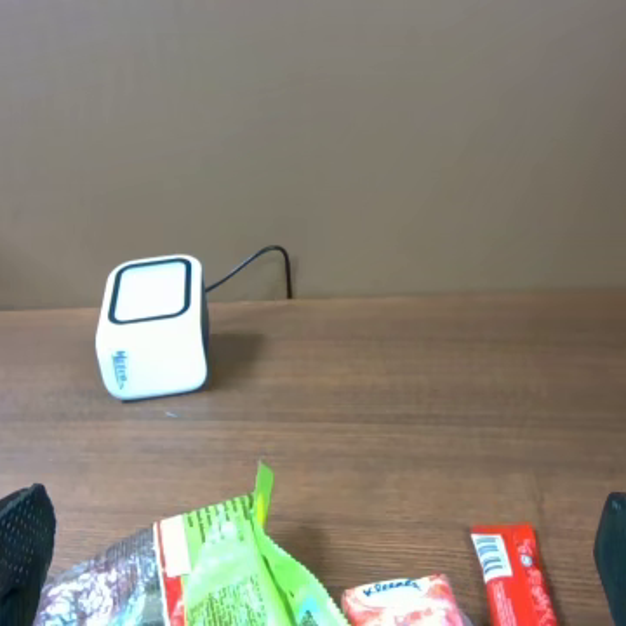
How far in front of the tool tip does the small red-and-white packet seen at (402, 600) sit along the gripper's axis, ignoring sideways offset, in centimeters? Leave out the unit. 11.0
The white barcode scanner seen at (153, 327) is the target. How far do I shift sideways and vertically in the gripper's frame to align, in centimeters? 14.6 left, then 13.8 down
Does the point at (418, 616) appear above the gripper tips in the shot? no
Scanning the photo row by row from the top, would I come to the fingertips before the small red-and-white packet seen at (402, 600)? yes
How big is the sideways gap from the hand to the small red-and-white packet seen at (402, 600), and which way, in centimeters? 3.5 right
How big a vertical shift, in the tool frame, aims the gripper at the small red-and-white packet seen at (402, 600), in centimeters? 15.9 down
